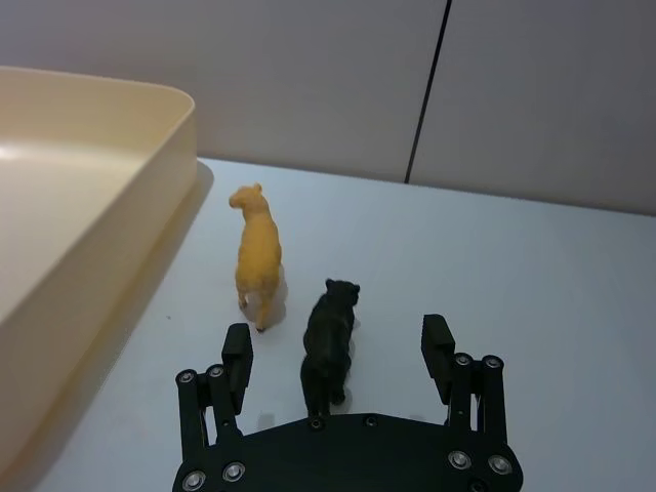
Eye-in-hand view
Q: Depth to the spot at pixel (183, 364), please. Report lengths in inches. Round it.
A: Estimated at 10 in.
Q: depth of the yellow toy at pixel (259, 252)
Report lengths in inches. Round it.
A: The yellow toy at pixel (259, 252) sits about 10 in away.
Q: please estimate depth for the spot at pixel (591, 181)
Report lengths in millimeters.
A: Around 423 mm.
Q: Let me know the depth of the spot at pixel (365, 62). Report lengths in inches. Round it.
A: 15 in, roughly.
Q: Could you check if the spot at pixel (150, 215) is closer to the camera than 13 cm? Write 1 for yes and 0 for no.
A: 0
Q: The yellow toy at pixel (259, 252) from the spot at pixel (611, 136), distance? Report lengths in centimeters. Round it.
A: Approximately 36 cm.
